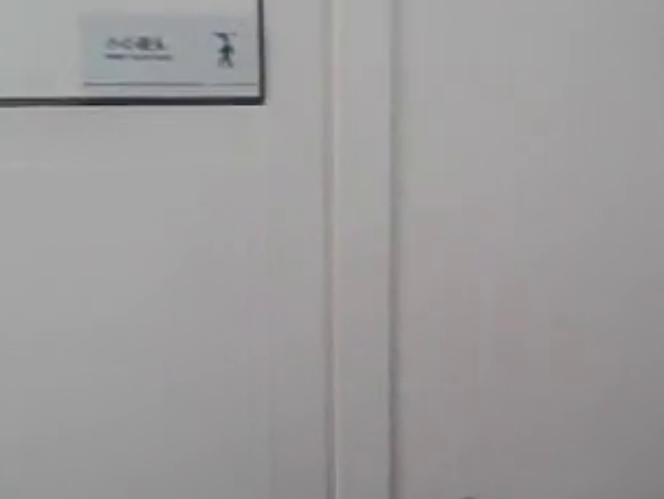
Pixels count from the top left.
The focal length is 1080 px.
how far away is the spot at pixel 572,152 from the spot at pixel 557,420
I need it in centimetres. Return JSON.
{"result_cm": 26.5}
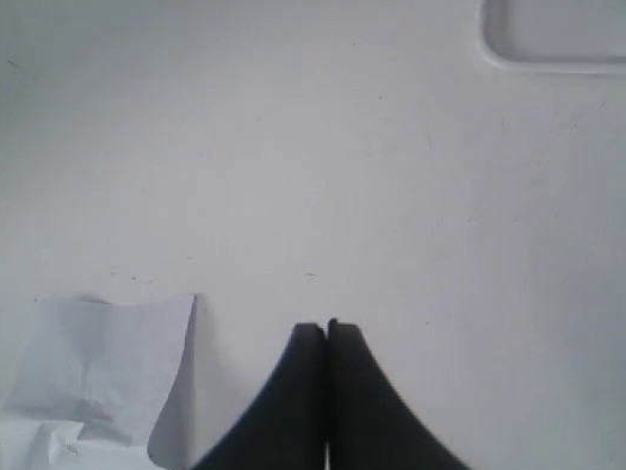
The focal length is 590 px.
how far away is the spot at pixel 477,289 from the crumpled white paper near 94,403
I need it in centimetres. Return JSON.
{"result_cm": 24.0}
